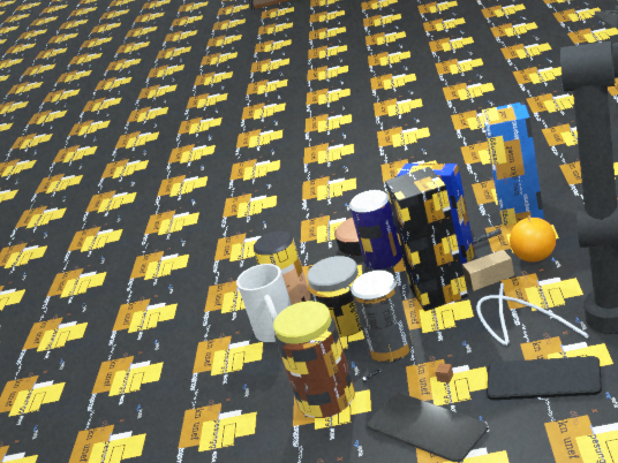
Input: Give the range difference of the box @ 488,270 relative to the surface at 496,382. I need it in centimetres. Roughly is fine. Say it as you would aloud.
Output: nineteen centimetres
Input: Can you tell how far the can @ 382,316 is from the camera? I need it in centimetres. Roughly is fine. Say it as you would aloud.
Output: one hundred twenty-eight centimetres
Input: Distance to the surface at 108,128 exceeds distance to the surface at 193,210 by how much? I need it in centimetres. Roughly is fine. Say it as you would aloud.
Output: fifty-five centimetres
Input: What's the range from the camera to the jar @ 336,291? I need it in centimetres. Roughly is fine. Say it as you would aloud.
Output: one hundred thirty-six centimetres
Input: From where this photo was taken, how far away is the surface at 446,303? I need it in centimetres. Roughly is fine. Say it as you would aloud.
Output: one hundred forty-one centimetres
